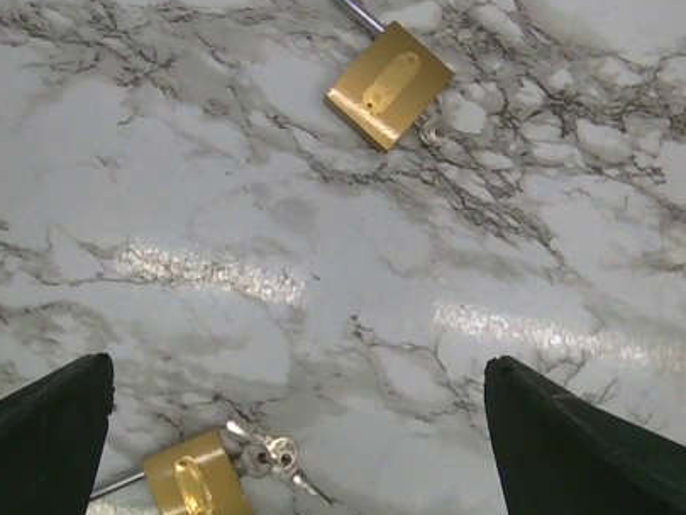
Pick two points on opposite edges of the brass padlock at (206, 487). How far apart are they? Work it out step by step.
True size ~ 4.6 cm
Opposite edges: (158, 509), (237, 474)
Size in pixels = sqrt((237 - 158)**2 + (509 - 474)**2) = 86 px
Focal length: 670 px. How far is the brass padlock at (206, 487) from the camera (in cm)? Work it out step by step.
Distance from the camera = focal length * true size / size in pixels = 670 * 4.6 / 86 = 35.8 cm
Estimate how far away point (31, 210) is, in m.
0.376
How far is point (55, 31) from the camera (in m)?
0.387
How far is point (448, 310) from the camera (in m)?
0.402
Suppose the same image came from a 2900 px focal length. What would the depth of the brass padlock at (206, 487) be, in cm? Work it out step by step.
Distance from the camera = focal length * true size / size in pixels = 2900 * 4.6 / 86 = 155.1 cm
